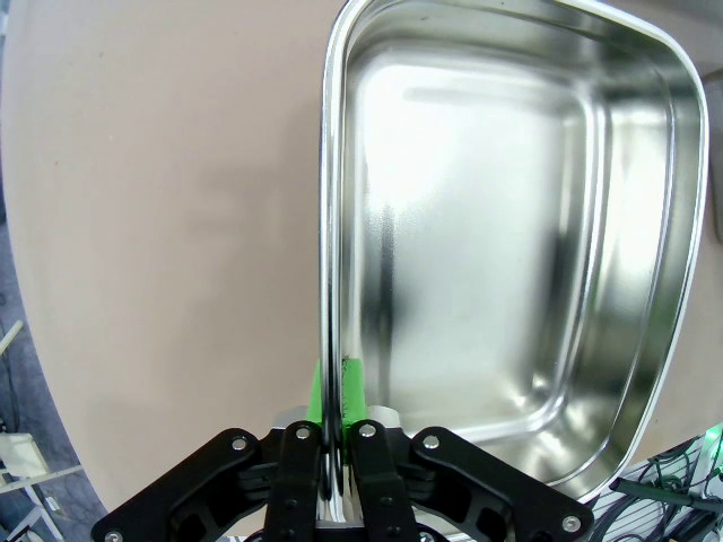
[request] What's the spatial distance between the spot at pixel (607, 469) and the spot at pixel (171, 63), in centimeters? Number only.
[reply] 41.5
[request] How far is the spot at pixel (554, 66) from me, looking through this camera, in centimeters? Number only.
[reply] 19.6
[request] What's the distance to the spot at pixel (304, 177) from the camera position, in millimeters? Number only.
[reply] 278
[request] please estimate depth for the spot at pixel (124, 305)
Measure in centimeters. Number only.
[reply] 29.5
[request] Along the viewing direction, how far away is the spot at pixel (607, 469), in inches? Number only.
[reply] 8.1
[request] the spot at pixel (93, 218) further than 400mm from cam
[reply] No.
